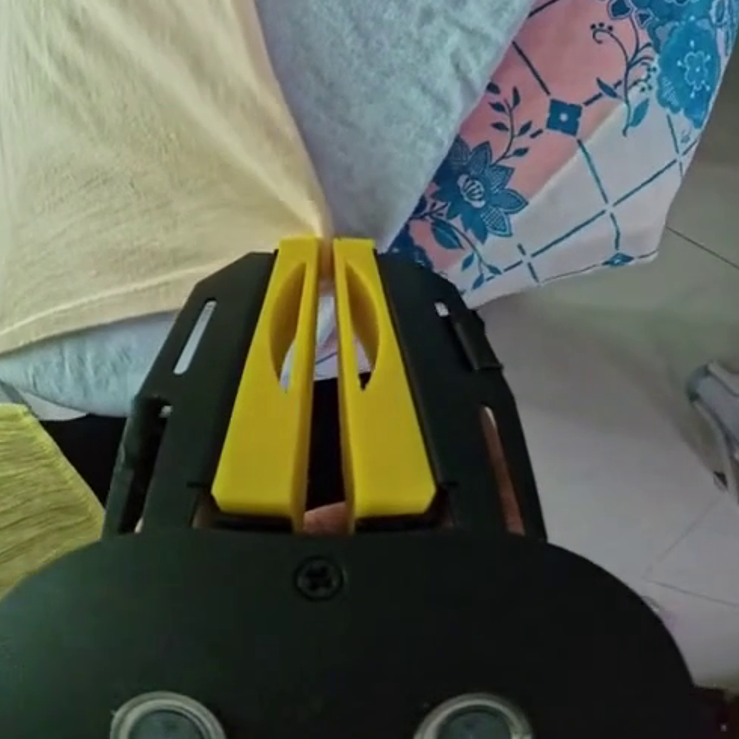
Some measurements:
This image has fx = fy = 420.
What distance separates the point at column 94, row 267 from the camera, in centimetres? 25.8 cm
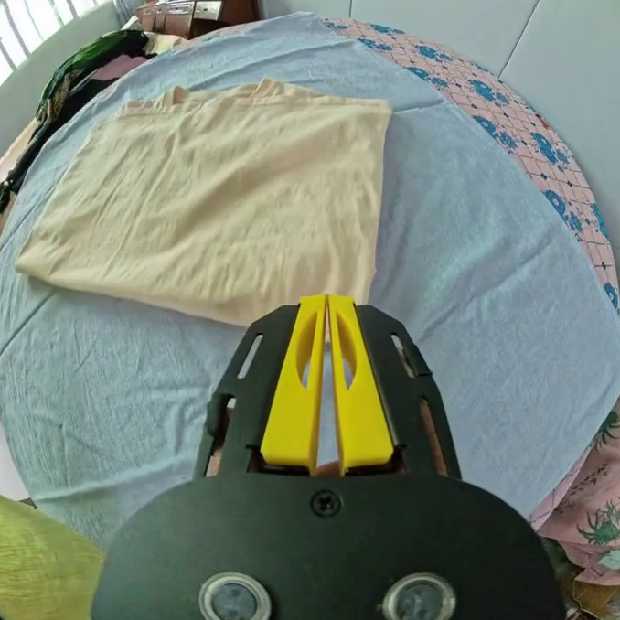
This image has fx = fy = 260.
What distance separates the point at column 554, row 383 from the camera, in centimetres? 21.6 cm
